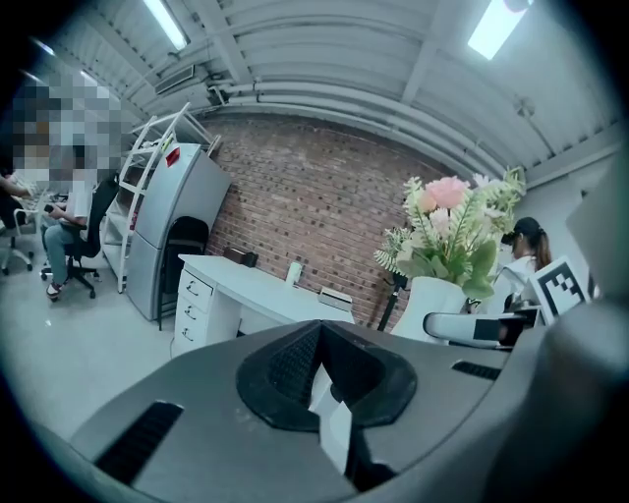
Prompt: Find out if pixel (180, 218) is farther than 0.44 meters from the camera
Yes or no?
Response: Yes.

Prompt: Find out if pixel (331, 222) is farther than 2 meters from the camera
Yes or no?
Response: No.

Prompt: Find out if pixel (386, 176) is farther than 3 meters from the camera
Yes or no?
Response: No.

